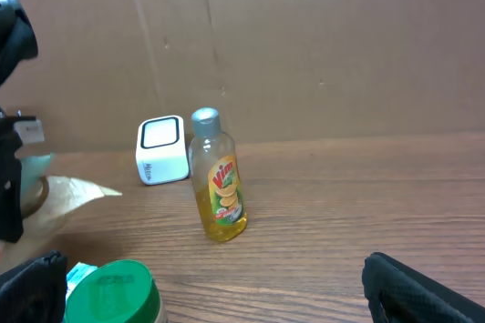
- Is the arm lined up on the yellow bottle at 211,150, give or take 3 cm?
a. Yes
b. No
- b.
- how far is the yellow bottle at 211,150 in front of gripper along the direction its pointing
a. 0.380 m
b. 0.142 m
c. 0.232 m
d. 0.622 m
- c.
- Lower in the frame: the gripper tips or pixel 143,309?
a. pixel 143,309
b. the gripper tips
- a.
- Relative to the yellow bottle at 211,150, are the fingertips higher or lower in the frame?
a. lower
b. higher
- a.
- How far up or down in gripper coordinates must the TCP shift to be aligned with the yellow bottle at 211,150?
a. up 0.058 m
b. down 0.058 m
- b.
